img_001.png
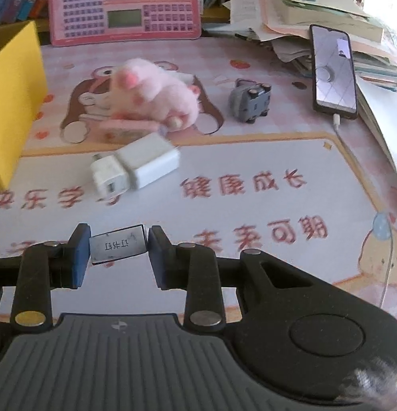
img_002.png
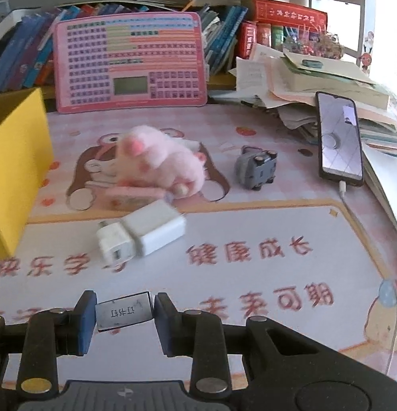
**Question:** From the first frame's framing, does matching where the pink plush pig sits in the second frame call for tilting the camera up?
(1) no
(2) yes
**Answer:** (2)

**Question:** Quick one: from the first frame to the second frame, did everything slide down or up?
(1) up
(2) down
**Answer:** (2)

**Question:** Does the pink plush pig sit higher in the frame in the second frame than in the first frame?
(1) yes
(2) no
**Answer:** (2)

